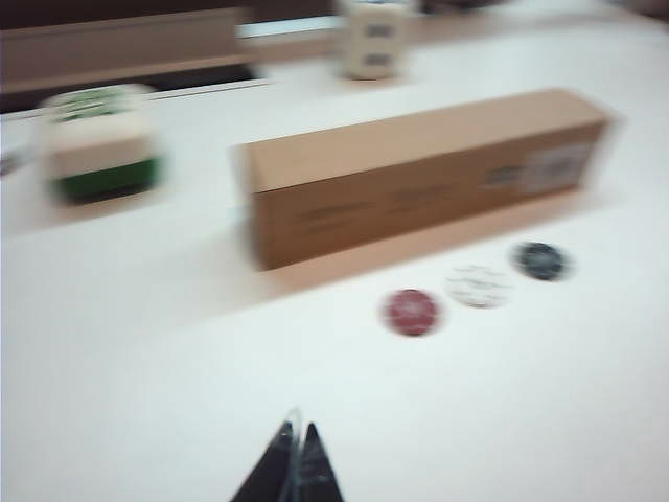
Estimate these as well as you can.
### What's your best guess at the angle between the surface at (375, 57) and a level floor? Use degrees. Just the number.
89

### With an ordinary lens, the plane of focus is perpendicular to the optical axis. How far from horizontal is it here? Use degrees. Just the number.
47

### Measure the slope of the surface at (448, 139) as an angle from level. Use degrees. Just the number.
1

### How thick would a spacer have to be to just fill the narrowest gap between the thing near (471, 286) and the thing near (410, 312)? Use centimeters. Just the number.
1.8

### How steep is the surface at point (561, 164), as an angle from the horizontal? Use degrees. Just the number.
88

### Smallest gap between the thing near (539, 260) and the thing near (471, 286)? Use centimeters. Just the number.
1.9

